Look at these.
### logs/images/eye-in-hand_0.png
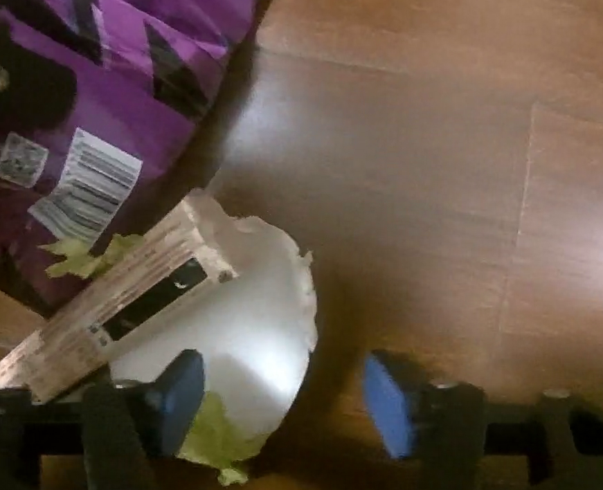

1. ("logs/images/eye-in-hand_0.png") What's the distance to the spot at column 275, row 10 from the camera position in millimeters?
about 199 mm
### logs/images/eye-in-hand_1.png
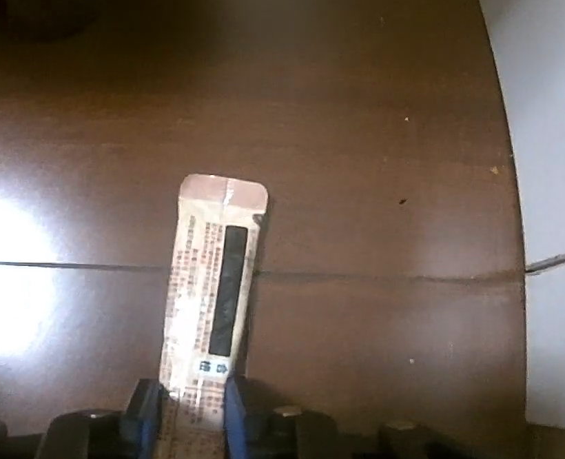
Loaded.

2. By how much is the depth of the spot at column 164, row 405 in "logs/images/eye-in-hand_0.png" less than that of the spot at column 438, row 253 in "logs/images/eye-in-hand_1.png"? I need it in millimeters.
107 mm
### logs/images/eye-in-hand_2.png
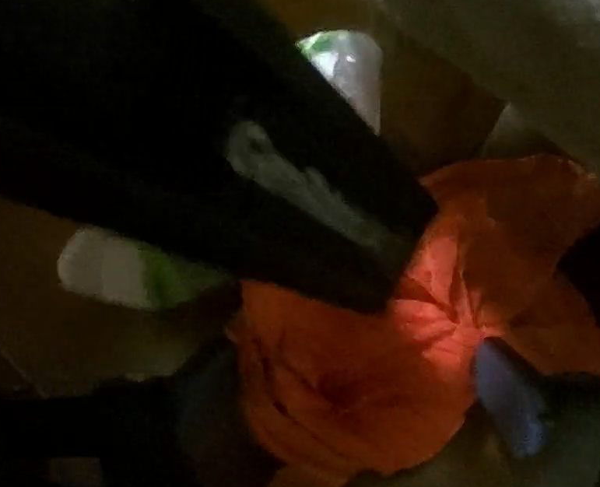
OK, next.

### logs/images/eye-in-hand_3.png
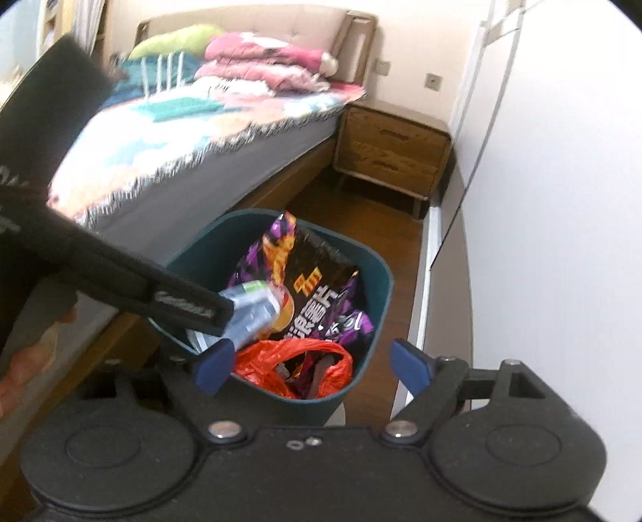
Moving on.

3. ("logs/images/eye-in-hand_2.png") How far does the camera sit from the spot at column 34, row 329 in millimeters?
about 254 mm
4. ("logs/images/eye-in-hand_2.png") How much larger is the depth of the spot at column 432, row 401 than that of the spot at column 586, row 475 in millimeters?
about 73 mm
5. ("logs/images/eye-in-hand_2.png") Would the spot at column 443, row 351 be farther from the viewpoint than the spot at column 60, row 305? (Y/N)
N
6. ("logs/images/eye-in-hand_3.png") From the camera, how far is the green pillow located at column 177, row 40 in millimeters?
about 1113 mm
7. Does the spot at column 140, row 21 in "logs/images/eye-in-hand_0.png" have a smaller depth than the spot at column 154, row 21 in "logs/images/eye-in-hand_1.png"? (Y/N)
Y
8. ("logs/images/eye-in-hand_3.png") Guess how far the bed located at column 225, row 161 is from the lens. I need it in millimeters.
about 557 mm
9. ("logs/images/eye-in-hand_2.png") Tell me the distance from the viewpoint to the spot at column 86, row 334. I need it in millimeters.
about 250 mm
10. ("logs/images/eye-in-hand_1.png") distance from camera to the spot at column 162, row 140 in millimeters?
about 190 mm
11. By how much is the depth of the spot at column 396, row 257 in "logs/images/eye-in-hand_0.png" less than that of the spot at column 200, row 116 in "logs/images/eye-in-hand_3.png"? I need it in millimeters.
405 mm
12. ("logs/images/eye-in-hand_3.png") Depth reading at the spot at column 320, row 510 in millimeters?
about 36 mm
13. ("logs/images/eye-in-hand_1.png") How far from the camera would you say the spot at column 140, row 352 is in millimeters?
about 172 mm
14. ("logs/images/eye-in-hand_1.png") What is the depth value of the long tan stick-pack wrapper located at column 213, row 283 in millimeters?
about 167 mm
